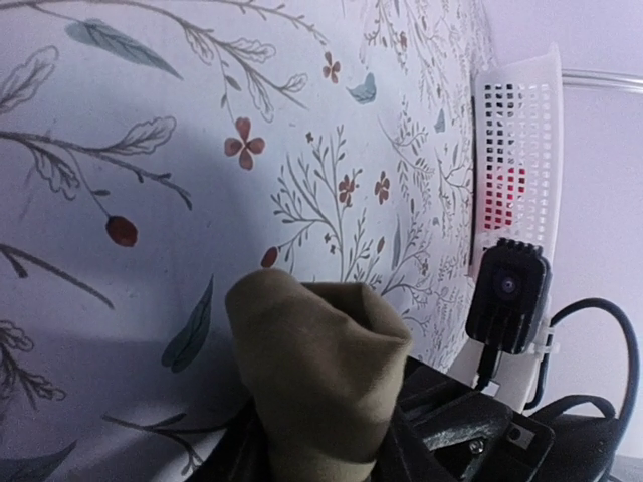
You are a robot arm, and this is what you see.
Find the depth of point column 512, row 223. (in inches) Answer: 14.1in
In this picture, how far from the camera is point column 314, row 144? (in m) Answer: 0.118m
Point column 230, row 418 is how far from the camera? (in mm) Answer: 98mm
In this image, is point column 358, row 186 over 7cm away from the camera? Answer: Yes
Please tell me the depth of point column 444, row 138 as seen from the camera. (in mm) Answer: 260mm
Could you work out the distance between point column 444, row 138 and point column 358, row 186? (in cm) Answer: 15.3cm
